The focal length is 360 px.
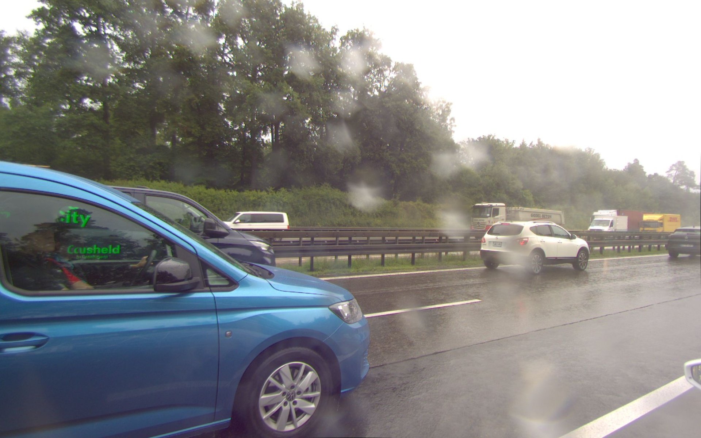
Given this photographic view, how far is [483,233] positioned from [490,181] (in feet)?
206

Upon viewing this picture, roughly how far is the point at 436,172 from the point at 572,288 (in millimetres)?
50722

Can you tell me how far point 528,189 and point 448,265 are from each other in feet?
239

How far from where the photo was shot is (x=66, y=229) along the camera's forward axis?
188 centimetres

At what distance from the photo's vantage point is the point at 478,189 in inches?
2753

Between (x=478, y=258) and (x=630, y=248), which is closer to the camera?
(x=478, y=258)

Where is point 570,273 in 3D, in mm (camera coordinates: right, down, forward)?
(7153, 1652, 11837)

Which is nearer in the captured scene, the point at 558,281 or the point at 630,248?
the point at 558,281

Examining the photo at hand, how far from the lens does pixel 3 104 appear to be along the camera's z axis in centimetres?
3555

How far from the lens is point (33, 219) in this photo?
176 centimetres

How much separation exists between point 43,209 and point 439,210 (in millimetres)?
54864

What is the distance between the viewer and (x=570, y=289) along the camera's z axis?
38.6 ft

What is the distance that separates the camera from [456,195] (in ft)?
223

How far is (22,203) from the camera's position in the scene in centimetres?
183

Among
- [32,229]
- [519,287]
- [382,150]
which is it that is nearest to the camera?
[32,229]

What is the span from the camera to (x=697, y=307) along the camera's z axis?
37.0ft

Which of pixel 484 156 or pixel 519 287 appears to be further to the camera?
pixel 484 156

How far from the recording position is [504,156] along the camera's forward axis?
7846 centimetres

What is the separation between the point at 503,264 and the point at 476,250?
2.91ft

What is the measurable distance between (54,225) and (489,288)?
435 inches

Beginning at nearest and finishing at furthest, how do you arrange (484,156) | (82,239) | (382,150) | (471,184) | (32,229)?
(32,229)
(82,239)
(382,150)
(471,184)
(484,156)

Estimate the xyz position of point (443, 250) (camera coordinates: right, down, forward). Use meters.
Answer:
(3.83, 1.19, 15.26)

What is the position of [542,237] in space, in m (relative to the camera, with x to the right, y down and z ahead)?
(5.95, 0.46, 11.30)
